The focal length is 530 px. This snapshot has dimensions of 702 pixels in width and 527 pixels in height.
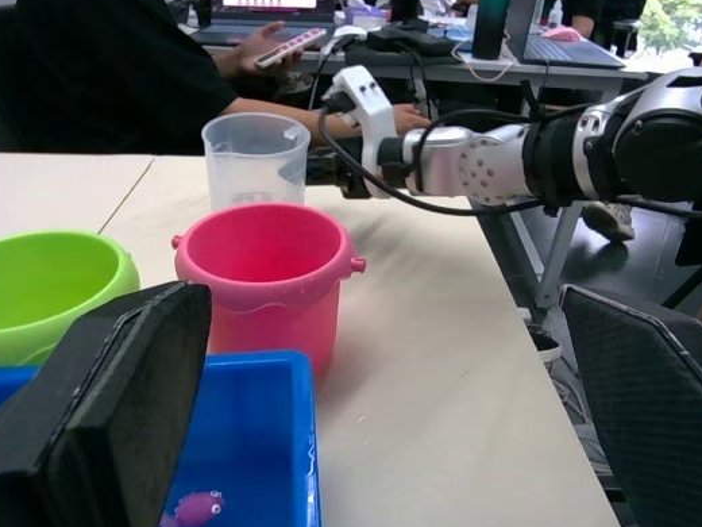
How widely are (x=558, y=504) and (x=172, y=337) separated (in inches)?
12.48

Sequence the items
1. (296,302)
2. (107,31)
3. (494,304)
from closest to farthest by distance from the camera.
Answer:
(296,302), (494,304), (107,31)

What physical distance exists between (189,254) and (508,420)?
0.816 ft

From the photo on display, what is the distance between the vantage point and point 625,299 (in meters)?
0.084

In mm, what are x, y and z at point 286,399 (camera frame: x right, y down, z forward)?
(-33, 69, 270)

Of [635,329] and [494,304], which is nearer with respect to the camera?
[635,329]

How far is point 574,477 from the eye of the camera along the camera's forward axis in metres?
0.334

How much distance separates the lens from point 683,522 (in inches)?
2.58

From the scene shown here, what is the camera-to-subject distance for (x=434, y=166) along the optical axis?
0.486 meters

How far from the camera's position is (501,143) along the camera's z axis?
441 mm

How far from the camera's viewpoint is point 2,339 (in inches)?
11.73

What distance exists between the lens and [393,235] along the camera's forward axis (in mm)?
571

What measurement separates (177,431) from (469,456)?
0.304 m

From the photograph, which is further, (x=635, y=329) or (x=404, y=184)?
(x=404, y=184)

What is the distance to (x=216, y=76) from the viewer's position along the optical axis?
93.1cm

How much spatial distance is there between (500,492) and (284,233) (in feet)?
0.768

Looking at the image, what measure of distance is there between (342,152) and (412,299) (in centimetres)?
15.8

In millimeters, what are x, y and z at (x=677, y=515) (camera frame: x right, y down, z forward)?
(43, 33, 67)

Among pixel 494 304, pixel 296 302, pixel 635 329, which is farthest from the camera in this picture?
pixel 494 304

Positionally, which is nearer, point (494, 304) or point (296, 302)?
point (296, 302)

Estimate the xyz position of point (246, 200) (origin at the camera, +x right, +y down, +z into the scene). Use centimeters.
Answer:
(-9.6, -5.7, 48.7)

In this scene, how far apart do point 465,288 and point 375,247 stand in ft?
0.351

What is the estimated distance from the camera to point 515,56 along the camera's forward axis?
3.664 feet
